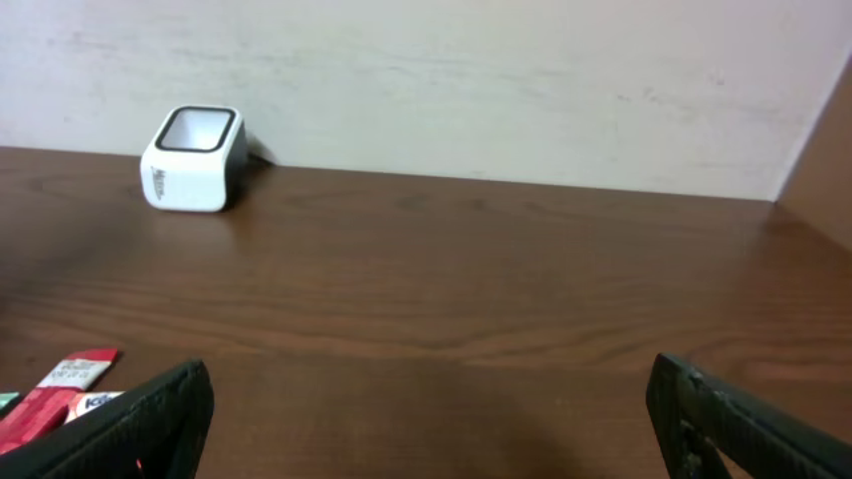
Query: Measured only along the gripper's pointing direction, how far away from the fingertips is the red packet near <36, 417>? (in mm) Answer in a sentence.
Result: The gripper's remaining advance to be level with the red packet near <36, 417> is 108 mm.
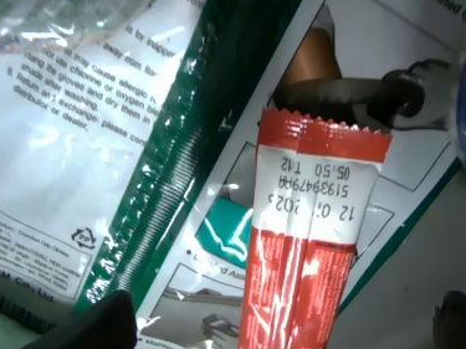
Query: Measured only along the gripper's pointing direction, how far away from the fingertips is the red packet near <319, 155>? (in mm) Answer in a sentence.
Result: The gripper's remaining advance to be level with the red packet near <319, 155> is 27 mm.
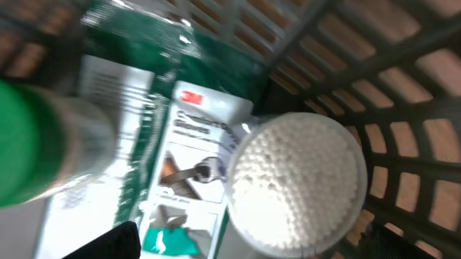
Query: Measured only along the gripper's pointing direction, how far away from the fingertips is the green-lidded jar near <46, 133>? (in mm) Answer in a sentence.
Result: The gripper's remaining advance to be level with the green-lidded jar near <46, 133> is 50 mm.
